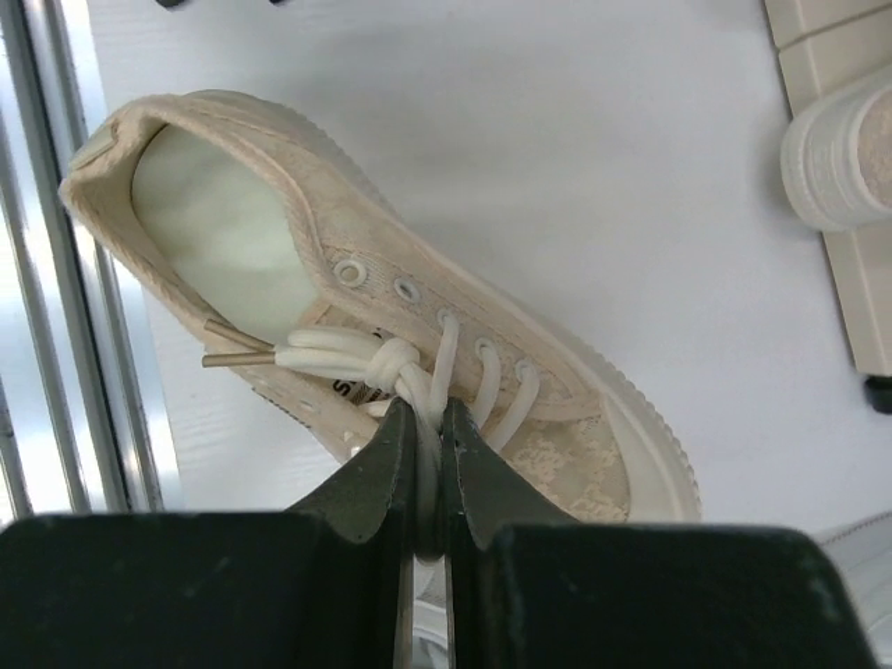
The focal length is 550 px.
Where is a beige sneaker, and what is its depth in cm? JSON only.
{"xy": [218, 194], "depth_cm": 17.2}
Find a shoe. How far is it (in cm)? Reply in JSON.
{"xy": [838, 142], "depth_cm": 30.5}
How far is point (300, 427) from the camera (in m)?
0.329
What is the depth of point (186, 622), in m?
0.030
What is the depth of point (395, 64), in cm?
31.5
